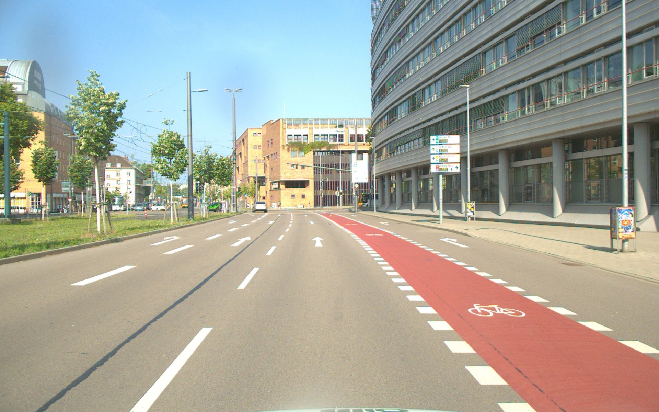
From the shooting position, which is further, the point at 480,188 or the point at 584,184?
the point at 480,188

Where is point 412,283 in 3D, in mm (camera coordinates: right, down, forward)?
(1448, 1436, 10327)

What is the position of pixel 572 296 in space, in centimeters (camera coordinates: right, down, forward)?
(393, 147, 915)

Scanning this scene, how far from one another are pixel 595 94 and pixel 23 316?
79.7ft

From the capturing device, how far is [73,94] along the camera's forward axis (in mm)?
20878

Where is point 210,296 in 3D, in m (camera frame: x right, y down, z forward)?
(-1.98, 1.42, 8.83)

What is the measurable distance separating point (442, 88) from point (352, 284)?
1403 inches

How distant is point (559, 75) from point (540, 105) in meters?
5.12

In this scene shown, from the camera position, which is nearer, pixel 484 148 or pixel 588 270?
pixel 588 270

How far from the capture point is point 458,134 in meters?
40.2

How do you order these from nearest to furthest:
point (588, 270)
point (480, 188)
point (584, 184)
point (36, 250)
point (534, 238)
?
point (588, 270)
point (36, 250)
point (534, 238)
point (584, 184)
point (480, 188)

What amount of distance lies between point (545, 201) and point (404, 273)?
22172mm

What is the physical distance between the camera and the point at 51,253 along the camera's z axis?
14448mm

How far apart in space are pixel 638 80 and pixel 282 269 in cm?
1803

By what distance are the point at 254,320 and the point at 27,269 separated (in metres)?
7.15

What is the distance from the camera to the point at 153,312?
294 inches

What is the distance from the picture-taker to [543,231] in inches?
941

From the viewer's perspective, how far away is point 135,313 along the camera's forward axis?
7.38m

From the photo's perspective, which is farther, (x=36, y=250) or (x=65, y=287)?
(x=36, y=250)

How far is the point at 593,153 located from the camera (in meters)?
26.7

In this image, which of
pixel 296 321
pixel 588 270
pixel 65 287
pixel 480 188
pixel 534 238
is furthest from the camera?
pixel 480 188

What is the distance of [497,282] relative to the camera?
34.7ft

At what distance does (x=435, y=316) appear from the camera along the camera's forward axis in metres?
7.44
